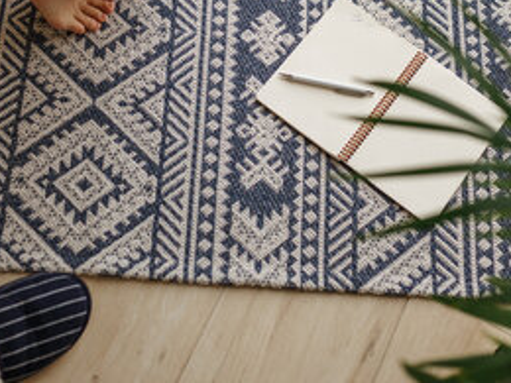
- the white pen at 329,85 grasp width: 0.01 metres
- the white pen at 329,85 maximum length: 0.13 metres
- length (the open notebook at 368,142): 0.29 metres
- distance the open notebook at 368,142 to the white pen at 329,85: 0.09 metres
